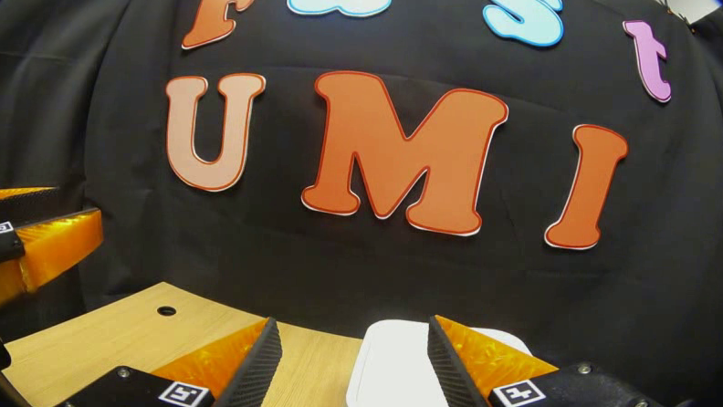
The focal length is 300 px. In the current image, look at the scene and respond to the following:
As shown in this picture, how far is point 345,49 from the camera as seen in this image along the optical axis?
19.09 inches

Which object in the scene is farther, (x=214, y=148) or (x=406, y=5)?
(x=214, y=148)

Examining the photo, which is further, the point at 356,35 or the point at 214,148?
the point at 214,148

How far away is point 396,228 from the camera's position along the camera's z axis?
562mm

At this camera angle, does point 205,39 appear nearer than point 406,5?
No

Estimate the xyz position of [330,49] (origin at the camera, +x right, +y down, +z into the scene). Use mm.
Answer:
(-56, -334, 488)

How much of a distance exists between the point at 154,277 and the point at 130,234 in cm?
17.3

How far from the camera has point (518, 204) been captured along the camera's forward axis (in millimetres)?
513

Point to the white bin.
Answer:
(395, 400)

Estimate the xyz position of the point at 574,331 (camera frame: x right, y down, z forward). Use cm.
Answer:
(58.9, 40.2, 57.2)

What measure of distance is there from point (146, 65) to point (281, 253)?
0.656 meters

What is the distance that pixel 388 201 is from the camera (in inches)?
21.27

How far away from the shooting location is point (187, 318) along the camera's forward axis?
0.593 metres

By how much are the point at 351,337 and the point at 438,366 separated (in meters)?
0.624

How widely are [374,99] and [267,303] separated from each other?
57.7 cm

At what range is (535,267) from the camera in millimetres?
545

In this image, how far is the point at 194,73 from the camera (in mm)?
537

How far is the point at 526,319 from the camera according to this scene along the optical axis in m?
0.588
